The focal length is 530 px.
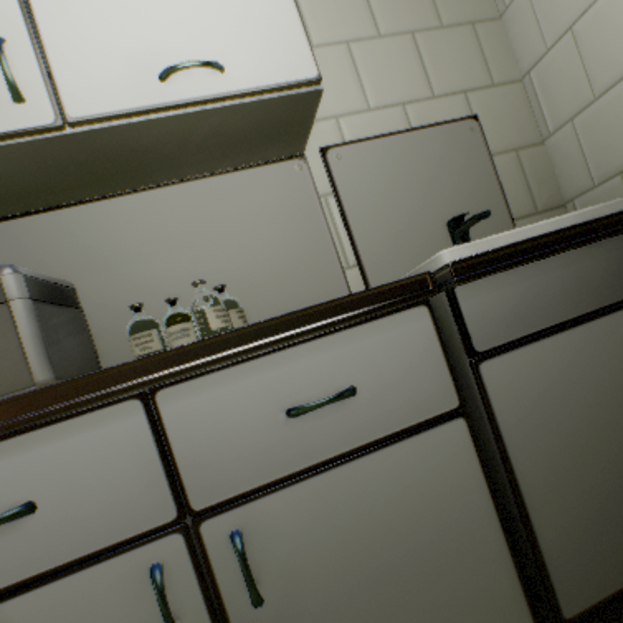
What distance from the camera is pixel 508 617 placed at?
1.07 m

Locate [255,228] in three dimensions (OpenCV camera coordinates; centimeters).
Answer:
(-16, -26, 171)

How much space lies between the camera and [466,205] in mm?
1811

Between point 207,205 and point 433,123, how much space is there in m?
0.84

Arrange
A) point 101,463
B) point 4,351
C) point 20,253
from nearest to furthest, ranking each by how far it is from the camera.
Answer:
1. point 101,463
2. point 4,351
3. point 20,253

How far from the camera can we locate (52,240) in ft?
5.31

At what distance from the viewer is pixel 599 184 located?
170cm

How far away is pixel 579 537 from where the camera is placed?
1.13 m

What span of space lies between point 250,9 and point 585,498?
143 cm

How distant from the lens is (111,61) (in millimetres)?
1286

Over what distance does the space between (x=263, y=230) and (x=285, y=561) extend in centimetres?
101

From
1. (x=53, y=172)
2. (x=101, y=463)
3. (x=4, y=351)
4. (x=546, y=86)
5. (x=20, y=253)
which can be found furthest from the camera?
(x=546, y=86)

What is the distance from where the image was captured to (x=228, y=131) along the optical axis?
1.47 meters

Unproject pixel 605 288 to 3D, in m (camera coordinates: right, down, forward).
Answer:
(0.72, -0.06, 1.21)

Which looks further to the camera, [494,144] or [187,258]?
[494,144]

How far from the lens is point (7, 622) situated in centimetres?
96

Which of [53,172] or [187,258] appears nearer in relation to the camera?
[53,172]

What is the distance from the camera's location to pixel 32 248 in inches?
63.3

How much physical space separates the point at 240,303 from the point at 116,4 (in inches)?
31.5

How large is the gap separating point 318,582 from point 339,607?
7 centimetres

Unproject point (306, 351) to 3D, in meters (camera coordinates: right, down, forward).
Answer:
(0.00, 0.08, 1.09)

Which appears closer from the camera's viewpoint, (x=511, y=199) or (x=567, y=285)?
(x=567, y=285)

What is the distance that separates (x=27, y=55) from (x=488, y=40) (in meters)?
1.51
